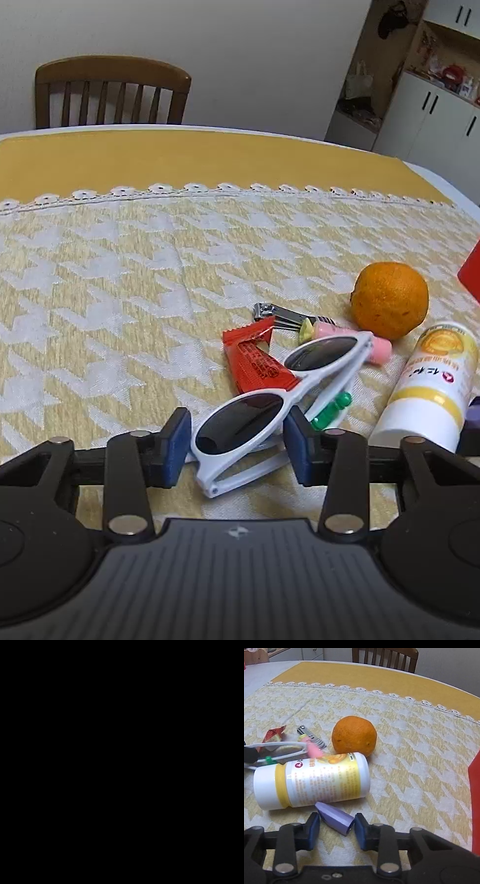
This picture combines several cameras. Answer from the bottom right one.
Can you estimate how wide the toppled white-and-yellow bottle at (313, 780) actually is? Tell me briefly.
Answer:
Width-wise, the toppled white-and-yellow bottle at (313, 780) comes in at 42 mm.
Checking: how far is the small purple cap at (335, 818) from the tabletop at (413, 746)? Tell me briefly.
Answer:
distance from the small purple cap at (335, 818) to the tabletop at (413, 746) is roughly 165 mm
What distance is the small purple cap at (335, 818) from the camera at? Tell me briefly.
Answer:
The depth of the small purple cap at (335, 818) is 142 mm.
Tell me the actual length of the toppled white-and-yellow bottle at (313, 780). Tell me briefly.
Answer:
From one end to the other, the toppled white-and-yellow bottle at (313, 780) is roughly 107 mm.
